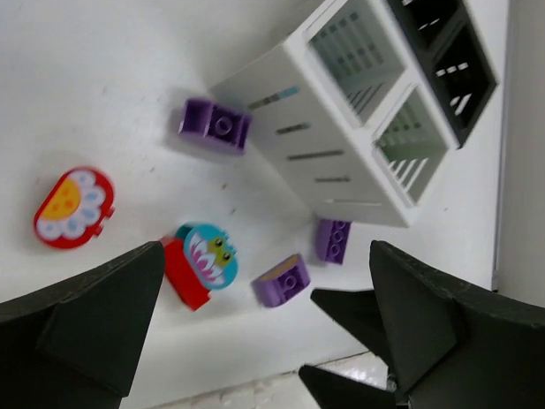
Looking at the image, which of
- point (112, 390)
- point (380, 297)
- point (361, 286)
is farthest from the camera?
point (361, 286)

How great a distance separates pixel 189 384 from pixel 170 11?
1.141ft

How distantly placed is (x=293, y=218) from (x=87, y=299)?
0.309 m

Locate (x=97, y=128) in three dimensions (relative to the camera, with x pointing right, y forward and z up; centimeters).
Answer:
(-14.2, 28.3, 6.2)

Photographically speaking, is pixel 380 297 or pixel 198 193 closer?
pixel 380 297

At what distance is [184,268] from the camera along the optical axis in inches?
11.53

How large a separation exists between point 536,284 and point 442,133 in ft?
1.763

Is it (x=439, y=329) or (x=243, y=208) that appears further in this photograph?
(x=243, y=208)

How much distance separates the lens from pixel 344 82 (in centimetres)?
34.6

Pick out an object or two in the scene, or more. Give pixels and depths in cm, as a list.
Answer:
- black bins (479,94): 36.5 cm

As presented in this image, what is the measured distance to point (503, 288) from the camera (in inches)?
27.55

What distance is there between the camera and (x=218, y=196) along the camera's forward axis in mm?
342

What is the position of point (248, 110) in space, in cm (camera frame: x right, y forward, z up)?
(-2.1, 31.4, 8.5)

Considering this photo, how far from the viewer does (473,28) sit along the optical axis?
13.55 inches

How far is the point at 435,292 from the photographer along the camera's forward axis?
3.42 inches

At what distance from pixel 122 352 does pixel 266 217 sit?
0.266 m

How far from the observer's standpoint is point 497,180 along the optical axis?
0.651 meters

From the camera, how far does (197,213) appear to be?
0.330m
